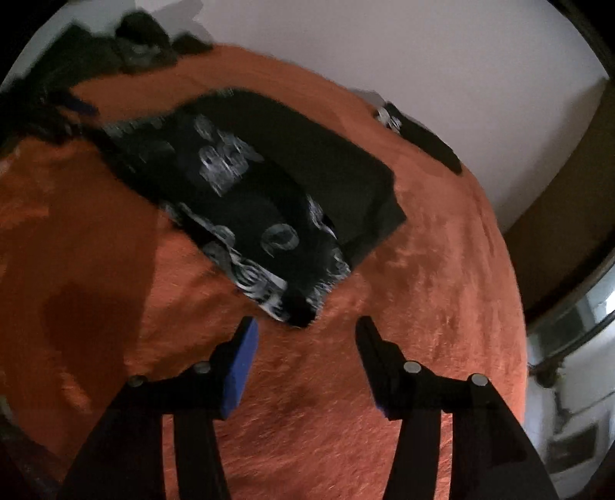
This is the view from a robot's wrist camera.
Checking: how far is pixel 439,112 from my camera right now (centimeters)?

About 83.3 cm from the camera.

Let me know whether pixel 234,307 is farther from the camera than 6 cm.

Yes.

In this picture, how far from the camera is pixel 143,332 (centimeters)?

It's 11.2 cm away.

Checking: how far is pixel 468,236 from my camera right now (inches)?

It's roughly 14.3 in from the lens.

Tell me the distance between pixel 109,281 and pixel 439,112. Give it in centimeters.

Just about 126.9 cm.

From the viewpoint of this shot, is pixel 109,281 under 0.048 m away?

No.

